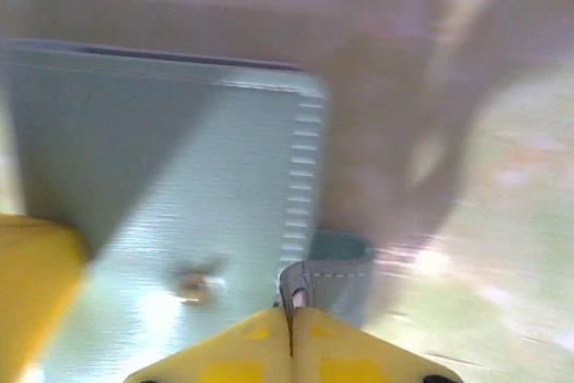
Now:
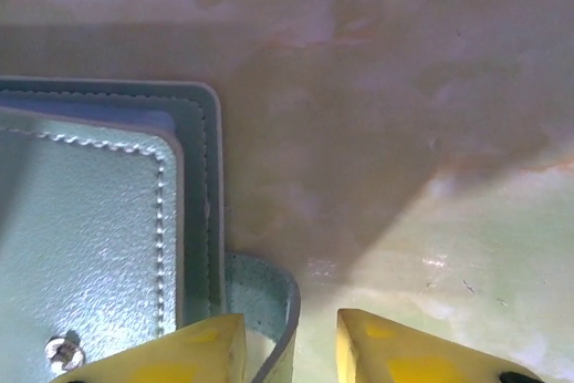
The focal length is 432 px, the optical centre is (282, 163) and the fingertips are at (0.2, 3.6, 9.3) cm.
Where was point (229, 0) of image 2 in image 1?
out of view
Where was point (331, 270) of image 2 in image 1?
[397, 249]
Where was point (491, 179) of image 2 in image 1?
[553, 173]
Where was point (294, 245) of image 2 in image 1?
[367, 221]
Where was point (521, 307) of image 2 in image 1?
[569, 294]
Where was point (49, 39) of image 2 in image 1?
[154, 14]
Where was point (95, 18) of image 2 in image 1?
out of view
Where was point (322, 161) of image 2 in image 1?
[401, 146]
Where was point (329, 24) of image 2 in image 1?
[421, 21]
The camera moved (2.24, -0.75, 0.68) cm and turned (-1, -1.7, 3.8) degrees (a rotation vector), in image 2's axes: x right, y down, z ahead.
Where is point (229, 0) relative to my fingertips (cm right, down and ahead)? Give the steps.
Match in image 1: out of view, so can't triangulate
Estimated depth ≈ 8.9 cm
Right of the camera = (x - centre x) · depth / focal length = (229 - 282) · 8.9 / 432 = -1.1 cm
Down from the camera = (y - centre y) · depth / focal length = (0 - 163) · 8.9 / 432 = -3.4 cm
From the fingertips = (right, down, depth) - fingertips = (-1.1, -3.4, 8.9) - (0.2, 3.6, 9.3) = (-1.3, -7.0, -0.4) cm
Between the fingers? no
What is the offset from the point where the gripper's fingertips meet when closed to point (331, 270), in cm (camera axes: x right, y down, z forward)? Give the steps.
Match in image 1: (397, 249)
Lens distortion: small
With the camera's turn undone = (397, 249) rotated by (1, 1.7, -3.8) degrees = (416, 234)
Disparity in x = 416 - 331 = 85 px
Pixels from centre = 416 - 282 = 134 px
Depth = (focal length · move right - pixels from centre · move ahead) / disparity = (432 · 2.24 - 134 · 0.68) / 85 = (967.68 - 91.12) / 85 = 876.56 / 85 = 10.3 cm
Right of the camera = (x - centre x) · depth / focal length = (331 - 282) · 10.3 / 432 = 1.2 cm
Down from the camera = (y - centre y) · depth / focal length = (270 - 163) · 10.3 / 432 = 2.6 cm
From the fingertips = (right, down, depth) - fingertips = (1.2, 2.6, 10.3) - (0.2, 3.6, 9.3) = (1.0, -1.0, 1.0) cm
Between the fingers? maybe
